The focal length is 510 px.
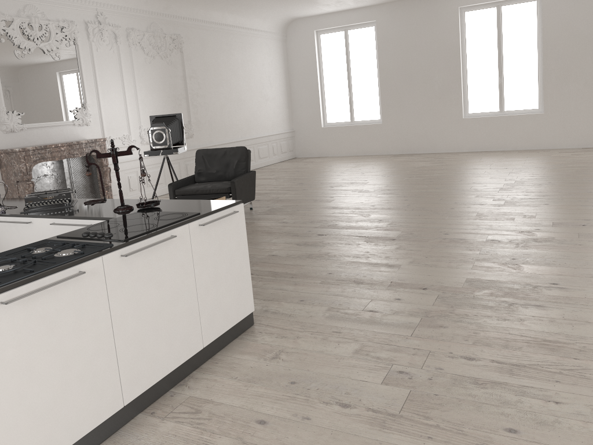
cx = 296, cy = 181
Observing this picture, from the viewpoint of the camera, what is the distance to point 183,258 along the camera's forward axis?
2908 mm

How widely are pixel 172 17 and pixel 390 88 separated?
19.1 feet

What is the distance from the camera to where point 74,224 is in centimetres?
337

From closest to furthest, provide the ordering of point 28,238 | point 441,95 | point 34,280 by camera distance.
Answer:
point 34,280 < point 28,238 < point 441,95

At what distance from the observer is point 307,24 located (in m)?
13.9

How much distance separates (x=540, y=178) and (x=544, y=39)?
4.77 m

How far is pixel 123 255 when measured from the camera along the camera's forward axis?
2493mm

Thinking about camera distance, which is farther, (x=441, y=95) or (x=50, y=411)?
(x=441, y=95)

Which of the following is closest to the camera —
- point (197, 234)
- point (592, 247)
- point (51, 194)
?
point (197, 234)

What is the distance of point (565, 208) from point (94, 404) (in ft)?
18.4

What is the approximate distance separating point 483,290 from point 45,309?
300cm

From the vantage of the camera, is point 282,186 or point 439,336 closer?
point 439,336

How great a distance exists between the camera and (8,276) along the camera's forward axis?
2.13 metres

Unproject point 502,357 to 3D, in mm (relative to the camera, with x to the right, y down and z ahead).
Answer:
(1147, 982, 2852)

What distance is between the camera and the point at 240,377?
289 cm

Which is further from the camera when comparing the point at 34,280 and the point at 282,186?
the point at 282,186

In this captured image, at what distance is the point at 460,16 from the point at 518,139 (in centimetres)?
325

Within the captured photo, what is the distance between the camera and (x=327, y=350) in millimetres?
3115

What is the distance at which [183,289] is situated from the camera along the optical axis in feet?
9.55

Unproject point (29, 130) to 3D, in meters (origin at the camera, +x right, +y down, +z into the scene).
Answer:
(-3.89, -0.74, 7.44)

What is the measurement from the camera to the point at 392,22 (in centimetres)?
1288

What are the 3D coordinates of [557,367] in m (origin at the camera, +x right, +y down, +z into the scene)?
(1.38, 0.98, 2.71)

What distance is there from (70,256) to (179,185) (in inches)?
189
